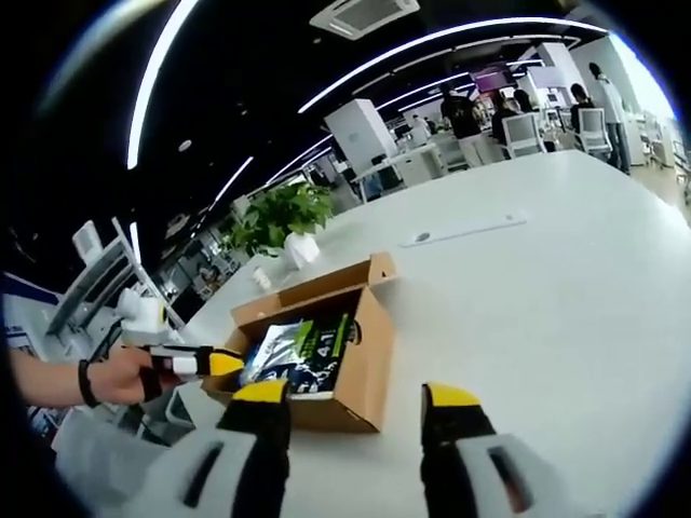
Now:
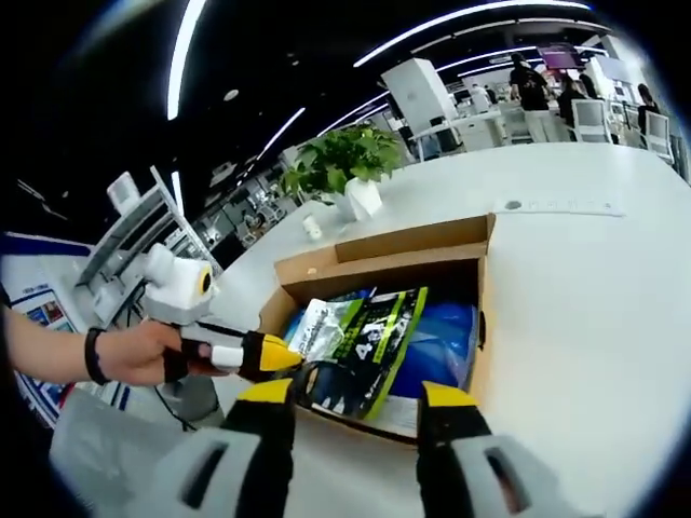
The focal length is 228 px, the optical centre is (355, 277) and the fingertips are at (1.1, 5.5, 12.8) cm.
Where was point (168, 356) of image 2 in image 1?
[144, 375]
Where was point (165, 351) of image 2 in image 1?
[141, 370]
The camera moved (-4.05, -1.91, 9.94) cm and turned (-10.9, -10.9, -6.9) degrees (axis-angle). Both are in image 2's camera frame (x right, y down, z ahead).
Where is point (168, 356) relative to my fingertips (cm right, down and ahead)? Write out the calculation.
Same point in image 1: (144, 375)
Lens distortion: too large to triangulate
Depth by eye ≈ 16.7 cm
Right of the camera ≈ -19.4 cm
Down from the camera ≈ 8.3 cm
From the fingertips = (right, down, depth) - fingertips = (-19.4, 8.3, 16.7) - (1.1, 5.5, 12.8) = (-20.5, 2.8, 3.9) cm
Would the fingertips close on that exact spot? no
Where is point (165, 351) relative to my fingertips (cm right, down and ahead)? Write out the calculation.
Same point in image 1: (141, 370)
Lens distortion: too large to triangulate
Depth by eye ≈ 16.3 cm
Right of the camera ≈ -19.3 cm
Down from the camera ≈ 7.6 cm
From the fingertips = (right, down, depth) - fingertips = (-19.3, 7.6, 16.3) - (1.1, 5.5, 12.8) = (-20.4, 2.1, 3.5) cm
Would the fingertips close on that exact spot? no
